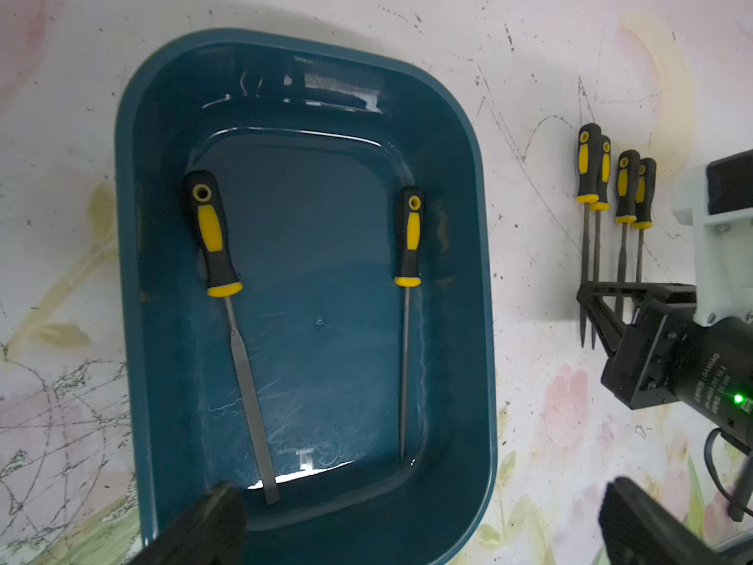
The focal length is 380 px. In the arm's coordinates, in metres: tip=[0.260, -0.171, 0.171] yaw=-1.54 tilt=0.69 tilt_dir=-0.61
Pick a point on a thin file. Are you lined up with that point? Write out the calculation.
Thin file: pixel (406, 321)
Going straight down, the gripper lands at: (313, 391)
Gap right in the picture ≈ 0.060 m
Gap up in the picture ≈ 0.039 m
Picture right, in the arm's axes = (cos(yaw), sin(yaw)) = (cos(-1.54), sin(-1.54)) = (0.031, -1.000)
Picture up, in the arm's axes = (-sin(yaw), cos(yaw)) = (1.000, 0.031)
Move = gap right * picture right + gap up * picture up = 0.060 * (0.031, -1.000) + 0.039 * (1.000, 0.031) = (0.041, -0.059) m
New position = tip + move = (0.260, -0.171) + (0.041, -0.059) = (0.301, -0.230) m
Distance to move = sqrt(0.041^2 + (-0.059)^2) = 0.072 m
Lined up (within 0.02 m)? 0.072 >= 0.02, so no
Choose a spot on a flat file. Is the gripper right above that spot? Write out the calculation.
Flat file: pixel (237, 342)
Going straight down, the gripper lands at: (313, 391)
Gap right in the picture ≈ -0.043 m
Gap up in the picture ≈ 0.029 m
Picture right, in the arm's axes = (cos(yaw), sin(yaw)) = (cos(-1.54), sin(-1.54)) = (0.031, -1.000)
Picture up, in the arm's axes = (-sin(yaw), cos(yaw)) = (1.000, 0.031)
Move = gap right * picture right + gap up * picture up = -0.043 * (0.031, -1.000) + 0.029 * (1.000, 0.031) = (0.028, 0.044) m
New position = tip + move = (0.260, -0.171) + (0.028, 0.044) = (0.288, -0.127) m
Distance to move = sqrt(0.028^2 + 0.044^2) = 0.052 m
Lined up (within 0.02 m)? 0.052 >= 0.02, so no
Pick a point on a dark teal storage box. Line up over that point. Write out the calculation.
Dark teal storage box: pixel (457, 310)
Going straight down, the gripper lands at: (313, 391)
Gap right in the picture ≈ 0.080 m
Gap up in the picture ≈ 0.046 m
Picture right, in the arm's axes = (cos(yaw), sin(yaw)) = (cos(-1.54), sin(-1.54)) = (0.031, -1.000)
Picture up, in the arm's axes = (-sin(yaw), cos(yaw)) = (1.000, 0.031)
Move = gap right * picture right + gap up * picture up = 0.080 * (0.031, -1.000) + 0.046 * (1.000, 0.031) = (0.048, -0.079) m
New position = tip + move = (0.260, -0.171) + (0.048, -0.079) = (0.308, -0.250) m
Distance to move = sqrt(0.048^2 + (-0.079)^2) = 0.092 m
Lined up before the move (within 0.02 m)? 0.092 >= 0.02, so no
